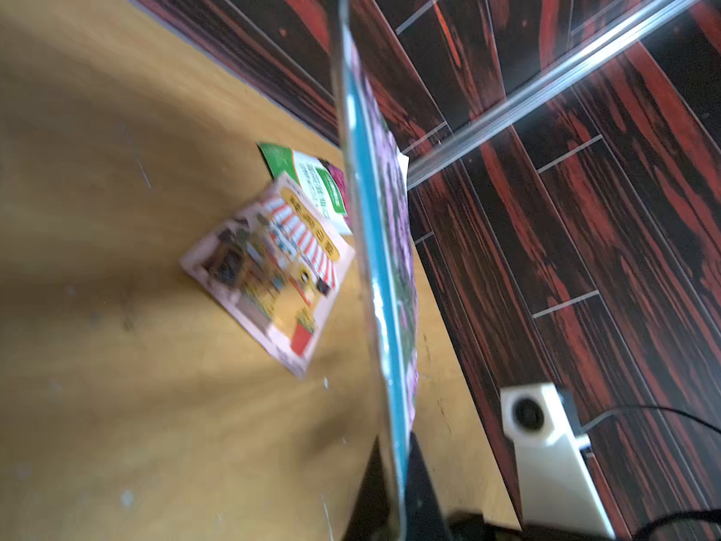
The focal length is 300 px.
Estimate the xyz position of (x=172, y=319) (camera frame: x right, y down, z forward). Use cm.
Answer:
(-10.7, 2.7, 18.6)

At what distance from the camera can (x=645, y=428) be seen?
0.426 metres

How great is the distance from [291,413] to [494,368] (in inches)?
17.97

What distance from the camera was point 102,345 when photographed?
0.156 m

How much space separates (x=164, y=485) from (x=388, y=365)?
5.91 inches

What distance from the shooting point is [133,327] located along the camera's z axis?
0.555 ft

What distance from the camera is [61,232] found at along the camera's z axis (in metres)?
0.164

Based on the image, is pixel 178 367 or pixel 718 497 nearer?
pixel 178 367

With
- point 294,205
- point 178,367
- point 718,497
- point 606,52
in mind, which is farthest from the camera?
point 606,52

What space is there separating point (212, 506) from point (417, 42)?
48.4 centimetres

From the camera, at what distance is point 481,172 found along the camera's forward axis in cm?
59.7

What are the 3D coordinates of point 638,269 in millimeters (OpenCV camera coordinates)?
(449, -2, 446)

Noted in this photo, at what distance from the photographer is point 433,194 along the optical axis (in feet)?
2.135

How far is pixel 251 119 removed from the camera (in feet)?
1.083

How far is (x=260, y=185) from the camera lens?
299mm

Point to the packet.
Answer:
(386,281)

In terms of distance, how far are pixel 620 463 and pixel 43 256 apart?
69.2cm

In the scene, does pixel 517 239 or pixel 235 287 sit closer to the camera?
pixel 235 287
